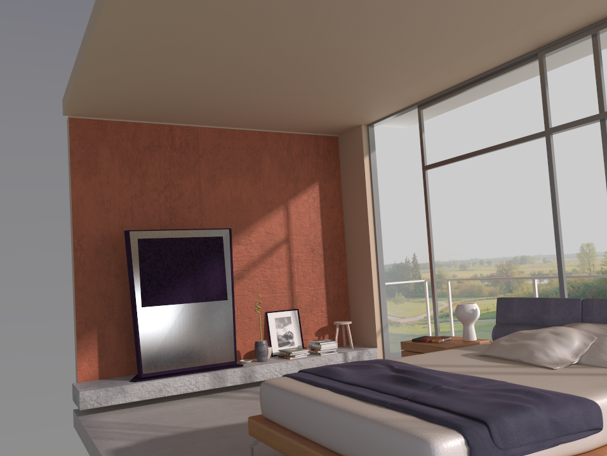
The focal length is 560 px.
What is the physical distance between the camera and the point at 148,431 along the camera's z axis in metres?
4.88

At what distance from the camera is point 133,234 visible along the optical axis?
603 cm

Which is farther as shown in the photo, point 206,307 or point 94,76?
point 206,307

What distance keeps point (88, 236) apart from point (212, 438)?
9.21 ft

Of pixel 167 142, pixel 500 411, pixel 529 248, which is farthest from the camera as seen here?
pixel 529 248

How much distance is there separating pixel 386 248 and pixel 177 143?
1803 cm

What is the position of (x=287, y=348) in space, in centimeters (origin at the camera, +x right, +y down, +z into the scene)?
(-20, 151, 708)

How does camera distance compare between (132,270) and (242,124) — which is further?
(242,124)

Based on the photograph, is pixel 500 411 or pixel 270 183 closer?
pixel 500 411

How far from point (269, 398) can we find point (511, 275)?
2110 cm

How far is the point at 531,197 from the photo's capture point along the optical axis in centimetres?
2296

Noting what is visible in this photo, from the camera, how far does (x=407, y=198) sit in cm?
2393

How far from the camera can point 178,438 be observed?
4605 millimetres

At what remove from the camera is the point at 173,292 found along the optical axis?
6.13 metres

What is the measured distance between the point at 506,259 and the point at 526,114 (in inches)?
237

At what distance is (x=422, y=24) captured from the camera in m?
4.41

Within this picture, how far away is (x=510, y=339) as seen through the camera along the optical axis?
4.15m

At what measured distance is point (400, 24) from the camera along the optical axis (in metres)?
4.39

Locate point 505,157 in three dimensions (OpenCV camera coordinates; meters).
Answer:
(8.33, -2.91, 23.27)

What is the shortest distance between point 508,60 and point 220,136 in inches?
136

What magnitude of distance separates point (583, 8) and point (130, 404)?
5.62 m

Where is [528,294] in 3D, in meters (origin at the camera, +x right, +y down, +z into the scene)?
(9.12, 2.68, 22.75)

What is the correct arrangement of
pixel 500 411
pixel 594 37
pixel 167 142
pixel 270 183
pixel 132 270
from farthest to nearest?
pixel 270 183
pixel 167 142
pixel 132 270
pixel 594 37
pixel 500 411
